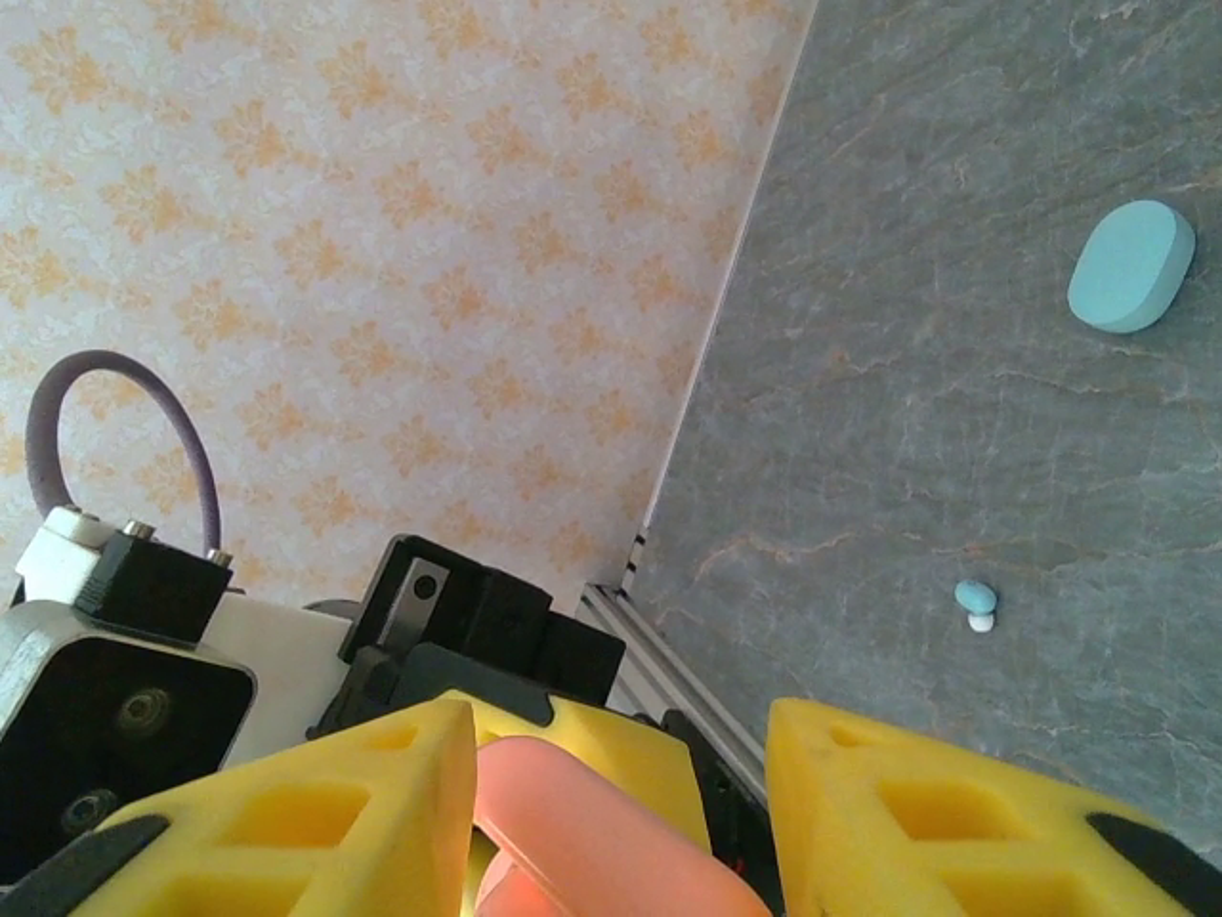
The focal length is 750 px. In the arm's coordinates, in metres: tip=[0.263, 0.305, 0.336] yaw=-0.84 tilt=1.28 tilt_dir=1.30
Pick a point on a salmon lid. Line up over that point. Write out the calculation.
Salmon lid: at (600, 841)
Where the gripper would land: right of the picture
Error right in the picture ≈ -0.006 m
Error up in the picture ≈ -0.012 m
Picture right, in the arm's axes = (cos(yaw), sin(yaw)) = (cos(-0.84), sin(-0.84)) = (0.667, -0.745)
Picture up, in the arm's axes = (-sin(yaw), cos(yaw)) = (0.745, 0.667)
Move = error right × picture right + error up × picture up = -0.006 × (0.667, -0.745) + (-0.012) × (0.745, 0.667) = (-0.013, -0.004) m
Goal = tip + move = (0.263, 0.305) + (-0.013, -0.004) = (0.250, 0.301) m
Distance to move = √((-0.013)² + (-0.004)²) = 0.014 m
Lined up before the move (within 0.02 m)? 0.014 < 0.02, so yes
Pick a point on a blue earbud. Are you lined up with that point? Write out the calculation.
Blue earbud: at (976, 602)
Where the gripper would land: right of the picture
Error right in the picture ≈ -0.155 m
Error up in the picture ≈ 0.100 m
Picture right, in the arm's axes = (cos(yaw), sin(yaw)) = (cos(-0.84), sin(-0.84)) = (0.667, -0.745)
Picture up, in the arm's axes = (-sin(yaw), cos(yaw)) = (0.745, 0.667)
Move = error right × picture right + error up × picture up = -0.155 × (0.667, -0.745) + 0.100 × (0.745, 0.667) = (-0.029, 0.182) m
Goal = tip + move = (0.263, 0.305) + (-0.029, 0.182) = (0.234, 0.487) m
Distance to move = √((-0.029)² + 0.182²) = 0.184 m
Lined up (within 0.02 m)? 0.184 ≥ 0.02, so no
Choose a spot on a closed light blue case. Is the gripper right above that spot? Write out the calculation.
Closed light blue case: at (1131, 268)
Where the gripper would land: right of the picture
Error right in the picture ≈ -0.026 m
Error up in the picture ≈ 0.222 m
Picture right, in the arm's axes = (cos(yaw), sin(yaw)) = (cos(-0.84), sin(-0.84)) = (0.667, -0.745)
Picture up, in the arm's axes = (-sin(yaw), cos(yaw)) = (0.745, 0.667)
Move = error right × picture right + error up × picture up = -0.026 × (0.667, -0.745) + 0.222 × (0.745, 0.667) = (0.148, 0.167) m
Goal = tip + move = (0.263, 0.305) + (0.148, 0.167) = (0.411, 0.472) m
Distance to move = √(0.148² + 0.167²) = 0.223 m
Lined up (within 0.02 m)? 0.223 ≥ 0.02, so no
